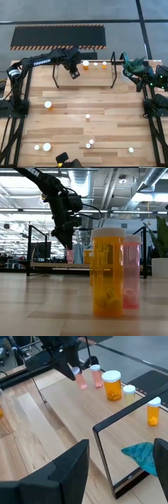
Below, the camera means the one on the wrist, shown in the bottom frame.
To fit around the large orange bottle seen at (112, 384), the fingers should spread 41 mm.
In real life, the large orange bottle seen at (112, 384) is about 77 mm long.
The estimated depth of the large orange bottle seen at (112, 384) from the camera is 413 mm.
